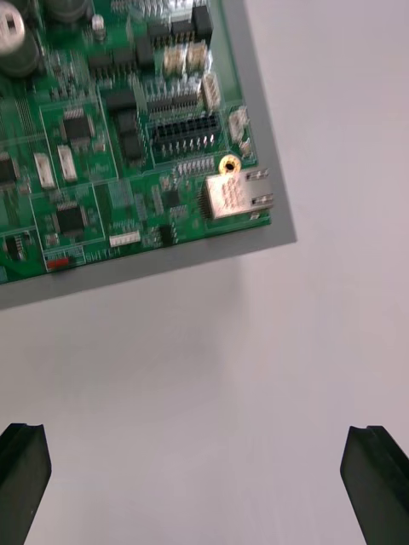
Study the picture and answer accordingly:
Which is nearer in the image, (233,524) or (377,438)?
(377,438)

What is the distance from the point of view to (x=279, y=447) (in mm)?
285

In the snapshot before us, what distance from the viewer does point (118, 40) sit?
0.139 meters

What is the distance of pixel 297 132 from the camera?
0.935ft

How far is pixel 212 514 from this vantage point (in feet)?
0.925

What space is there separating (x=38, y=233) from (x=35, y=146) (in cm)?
3.6

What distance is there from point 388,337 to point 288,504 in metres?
0.167

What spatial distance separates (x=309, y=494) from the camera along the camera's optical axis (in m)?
0.285

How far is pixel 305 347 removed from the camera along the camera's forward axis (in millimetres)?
286

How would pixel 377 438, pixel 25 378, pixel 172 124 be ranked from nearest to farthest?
pixel 377 438, pixel 172 124, pixel 25 378

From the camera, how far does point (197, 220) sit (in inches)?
5.69

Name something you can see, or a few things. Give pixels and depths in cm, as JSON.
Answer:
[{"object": "metal port", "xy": [239, 194], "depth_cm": 13.3}]

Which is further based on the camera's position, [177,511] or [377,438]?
[177,511]

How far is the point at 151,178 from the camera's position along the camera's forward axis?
14.3cm

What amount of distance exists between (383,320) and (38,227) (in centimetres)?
27.8

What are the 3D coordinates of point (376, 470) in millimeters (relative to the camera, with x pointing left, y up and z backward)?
(-43, -48, -80)

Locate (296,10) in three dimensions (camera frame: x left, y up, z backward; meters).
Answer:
(-0.084, 0.227, -0.285)

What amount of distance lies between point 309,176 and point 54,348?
25.8cm
